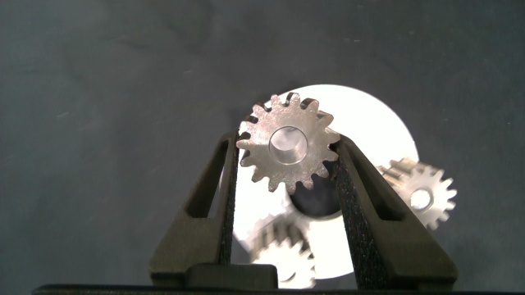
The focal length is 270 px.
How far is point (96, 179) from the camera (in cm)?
18.6
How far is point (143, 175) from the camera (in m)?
0.186
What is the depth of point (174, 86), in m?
0.180
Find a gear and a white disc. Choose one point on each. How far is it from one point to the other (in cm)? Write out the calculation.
Gear: at (288, 151), depth ≈ 11.2 cm
White disc: at (379, 130), depth ≈ 18.2 cm
Offset in the image plane ≈ 7.0 cm
Depth offset = 18.2 − 11.2 = 7.0 cm
Total distance = √(offset in the image plane² + depth offset²) = √(7.0² + 7.0²) = 9.9 cm
